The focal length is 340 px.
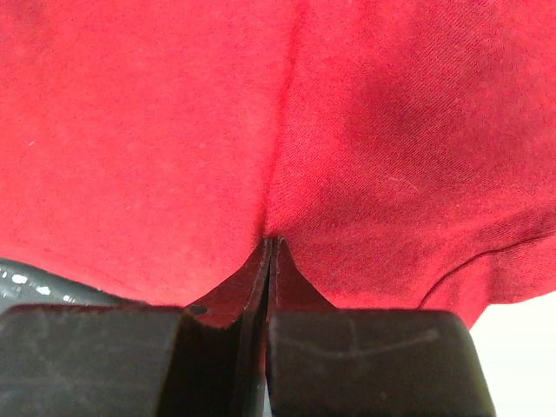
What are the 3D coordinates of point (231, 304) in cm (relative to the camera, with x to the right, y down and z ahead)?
(-1.3, 2.3, 8.0)

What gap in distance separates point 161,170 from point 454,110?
12.2 centimetres

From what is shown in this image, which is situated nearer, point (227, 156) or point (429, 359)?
point (429, 359)

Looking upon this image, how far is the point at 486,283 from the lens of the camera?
15.0 cm

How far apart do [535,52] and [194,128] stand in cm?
12.4

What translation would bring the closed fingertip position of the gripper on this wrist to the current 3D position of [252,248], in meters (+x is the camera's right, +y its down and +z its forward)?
(-0.010, 0.001, 0.007)

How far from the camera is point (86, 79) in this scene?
0.445 ft

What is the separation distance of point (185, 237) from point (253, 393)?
10.2cm

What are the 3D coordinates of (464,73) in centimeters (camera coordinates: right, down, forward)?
(6.4, -4.8, 12.1)

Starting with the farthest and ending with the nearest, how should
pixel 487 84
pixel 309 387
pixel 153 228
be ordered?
pixel 153 228, pixel 487 84, pixel 309 387

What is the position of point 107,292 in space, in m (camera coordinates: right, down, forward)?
(-0.097, 0.047, 0.184)

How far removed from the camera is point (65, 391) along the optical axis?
0.096 ft

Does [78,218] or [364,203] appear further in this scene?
[78,218]

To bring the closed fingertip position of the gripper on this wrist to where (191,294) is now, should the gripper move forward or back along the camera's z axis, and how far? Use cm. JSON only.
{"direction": "forward", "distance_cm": 2.6}

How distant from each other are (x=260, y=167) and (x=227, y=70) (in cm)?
3.9

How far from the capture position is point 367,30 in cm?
11.7

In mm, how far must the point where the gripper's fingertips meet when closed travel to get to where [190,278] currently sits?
50

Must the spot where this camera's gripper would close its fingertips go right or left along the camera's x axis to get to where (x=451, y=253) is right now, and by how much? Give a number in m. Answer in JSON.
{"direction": "right", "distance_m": 0.079}

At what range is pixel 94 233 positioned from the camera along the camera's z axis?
6.51 inches

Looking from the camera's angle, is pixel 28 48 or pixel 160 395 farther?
pixel 28 48

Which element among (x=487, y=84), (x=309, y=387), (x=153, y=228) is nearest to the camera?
(x=309, y=387)

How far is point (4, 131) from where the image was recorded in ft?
0.481

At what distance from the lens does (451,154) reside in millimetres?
137

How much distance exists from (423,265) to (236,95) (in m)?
0.108

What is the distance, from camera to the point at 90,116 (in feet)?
0.467

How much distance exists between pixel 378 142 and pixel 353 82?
0.084ft

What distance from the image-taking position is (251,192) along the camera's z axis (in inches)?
5.74
